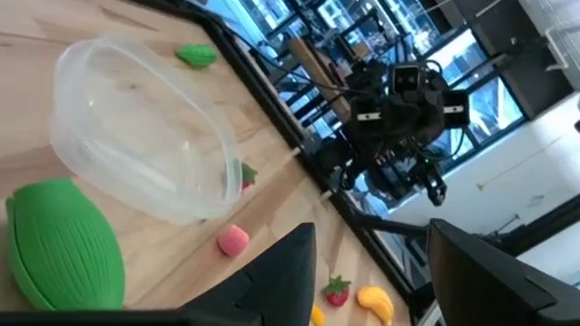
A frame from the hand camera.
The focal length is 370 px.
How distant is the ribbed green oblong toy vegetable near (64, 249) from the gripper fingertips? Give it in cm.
17.3cm

